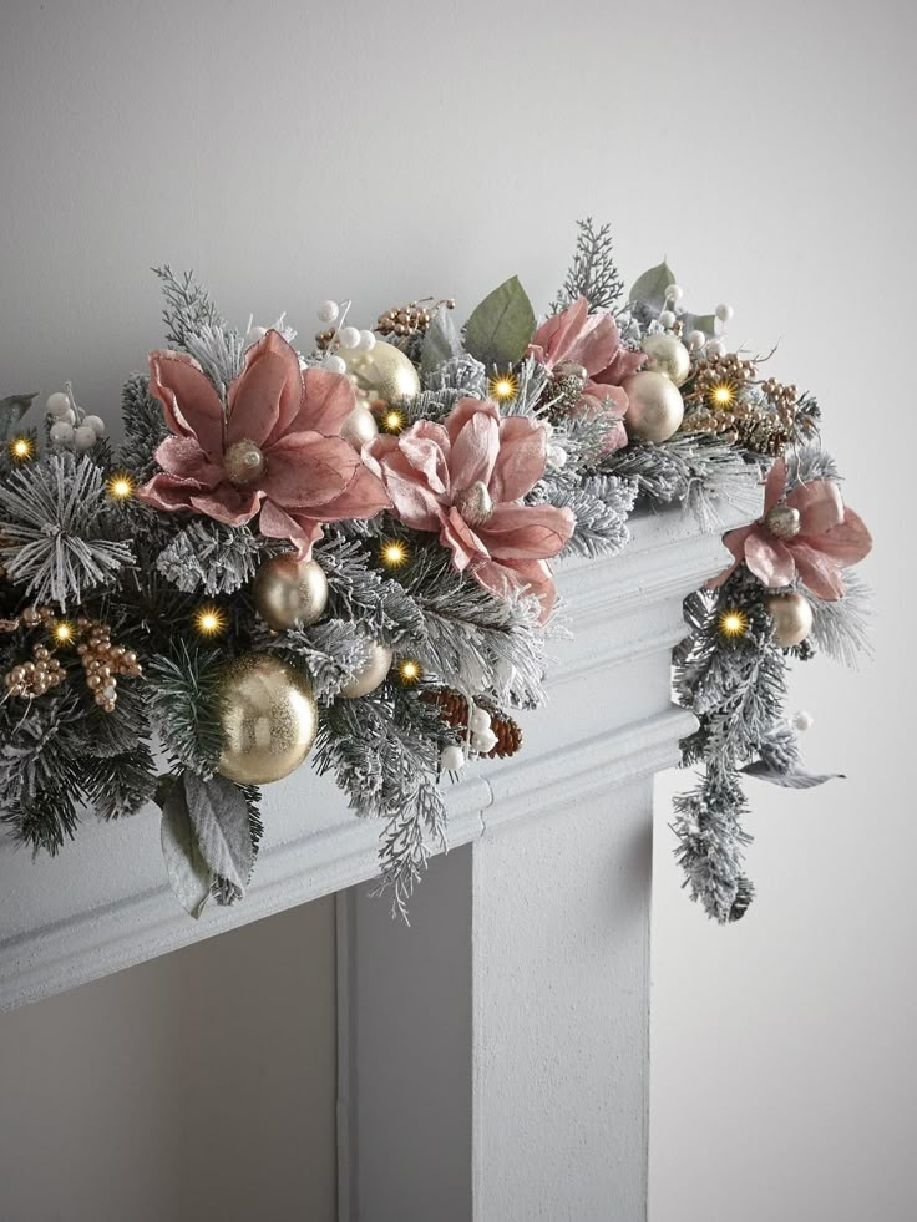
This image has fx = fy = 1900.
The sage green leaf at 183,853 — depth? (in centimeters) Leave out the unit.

111.5

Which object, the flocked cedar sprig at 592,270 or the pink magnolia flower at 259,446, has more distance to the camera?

flocked cedar sprig

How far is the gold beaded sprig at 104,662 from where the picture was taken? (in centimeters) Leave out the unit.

108.5

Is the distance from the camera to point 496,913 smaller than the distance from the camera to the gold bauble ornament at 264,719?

No.

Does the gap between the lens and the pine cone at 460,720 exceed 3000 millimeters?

No.

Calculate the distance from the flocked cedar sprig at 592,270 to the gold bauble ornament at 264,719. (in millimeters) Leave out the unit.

545

